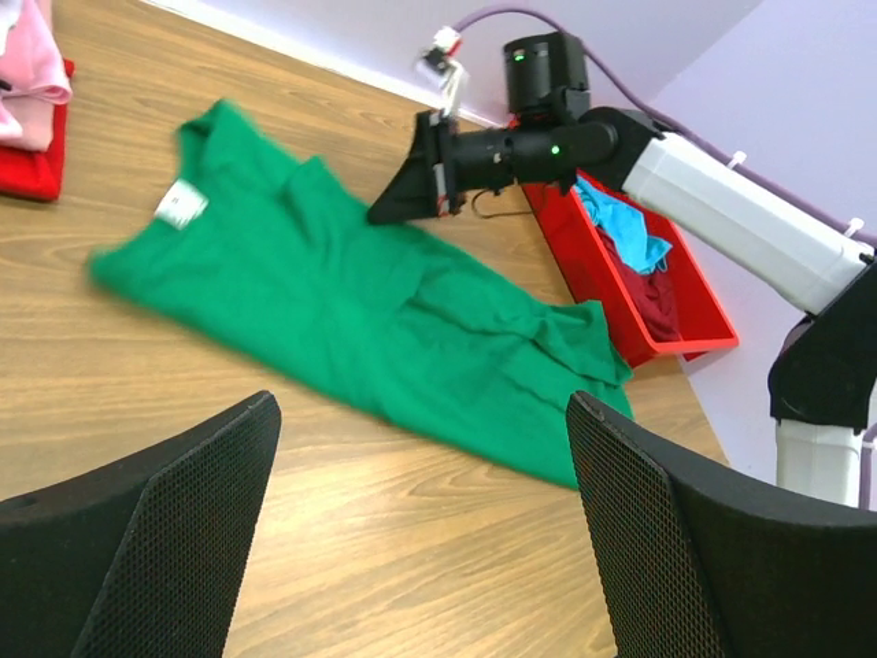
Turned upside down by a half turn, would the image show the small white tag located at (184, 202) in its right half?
yes
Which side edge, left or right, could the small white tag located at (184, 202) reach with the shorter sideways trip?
left
